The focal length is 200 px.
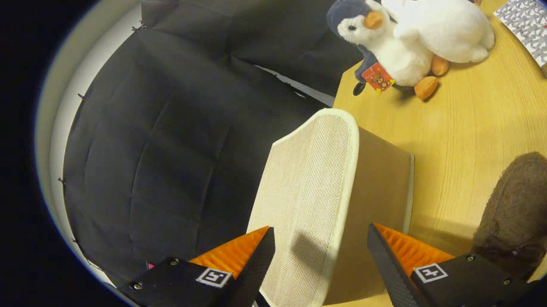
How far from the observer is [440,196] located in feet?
0.567

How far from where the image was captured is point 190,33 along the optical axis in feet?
2.626

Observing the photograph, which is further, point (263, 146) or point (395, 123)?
point (263, 146)

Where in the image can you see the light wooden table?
(487, 119)

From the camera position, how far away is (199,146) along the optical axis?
0.883m

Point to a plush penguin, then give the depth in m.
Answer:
[389, 44], 0.208 m

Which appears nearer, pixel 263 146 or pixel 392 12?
pixel 392 12

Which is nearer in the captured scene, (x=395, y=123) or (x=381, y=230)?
(x=381, y=230)

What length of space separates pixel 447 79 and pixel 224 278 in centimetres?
38.4

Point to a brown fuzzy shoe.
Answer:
(521, 212)

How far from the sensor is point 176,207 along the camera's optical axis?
0.837 m

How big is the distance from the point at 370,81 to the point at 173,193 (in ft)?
3.059

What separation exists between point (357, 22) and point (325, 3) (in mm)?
392

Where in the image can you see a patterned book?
(538, 30)

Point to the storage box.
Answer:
(321, 197)

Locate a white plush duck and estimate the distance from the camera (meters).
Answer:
(443, 24), 0.118 meters

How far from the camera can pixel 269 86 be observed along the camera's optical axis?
0.954 meters

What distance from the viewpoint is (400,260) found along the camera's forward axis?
0.246 ft

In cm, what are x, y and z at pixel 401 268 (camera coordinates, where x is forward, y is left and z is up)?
(6.6, -5.9, -6.9)

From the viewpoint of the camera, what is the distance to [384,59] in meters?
0.235

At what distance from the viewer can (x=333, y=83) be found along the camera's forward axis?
85.2 cm

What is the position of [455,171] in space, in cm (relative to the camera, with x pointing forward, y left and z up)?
(16.1, -21.8, -2.7)

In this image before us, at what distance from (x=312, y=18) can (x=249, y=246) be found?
72.2 centimetres
